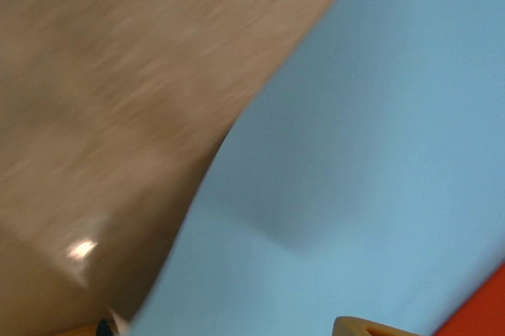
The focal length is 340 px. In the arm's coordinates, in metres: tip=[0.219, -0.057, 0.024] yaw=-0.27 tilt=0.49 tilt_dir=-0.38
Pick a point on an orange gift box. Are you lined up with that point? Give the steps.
Orange gift box: at (480, 308)
Going straight down, the gripper lands at: (203, 303)
Error right in the picture ≈ 0.167 m
Error up in the picture ≈ -0.069 m
Picture right, in the arm's axes = (cos(yaw), sin(yaw)) = (cos(-0.27), sin(-0.27)) = (0.964, -0.267)
Picture up, in the arm's axes = (-sin(yaw), cos(yaw)) = (0.267, 0.964)
Move = error right × picture right + error up × picture up = 0.167 × (0.964, -0.267) + (-0.069) × (0.267, 0.964) = (0.143, -0.111) m
New position = tip + move = (0.219, -0.057) + (0.143, -0.111) = (0.362, -0.168) m
Distance to move = √(0.143² + (-0.111)²) = 0.181 m
Lined up (within 0.02 m)? 0.181 ≥ 0.02, so no
